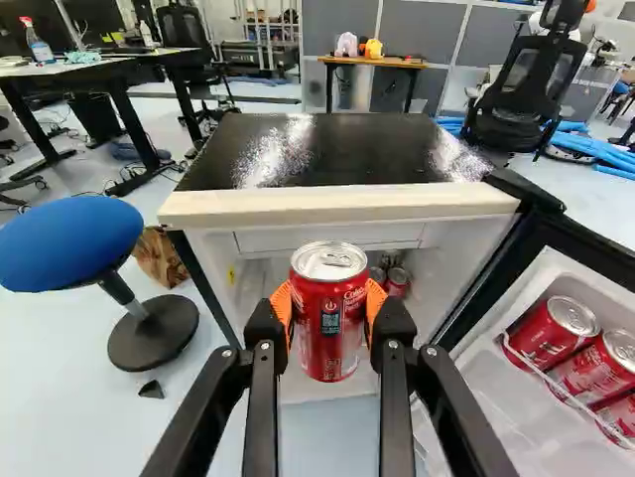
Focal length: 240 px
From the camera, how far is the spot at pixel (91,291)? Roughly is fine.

Roughly 110 cm.

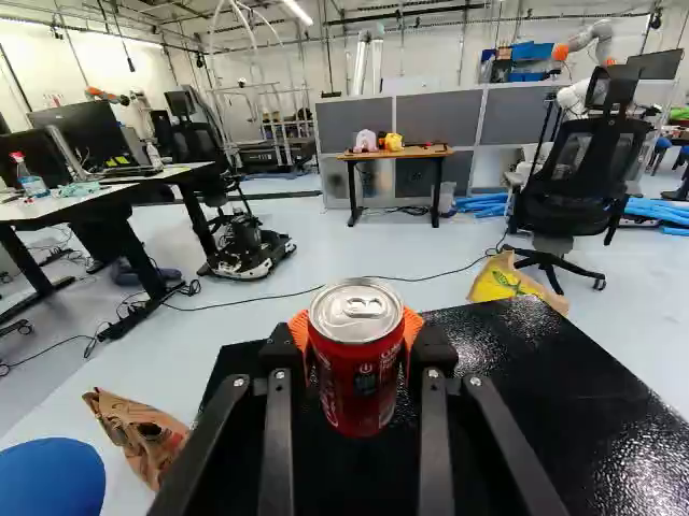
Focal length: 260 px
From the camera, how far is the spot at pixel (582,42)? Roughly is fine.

Roughly 250 cm.

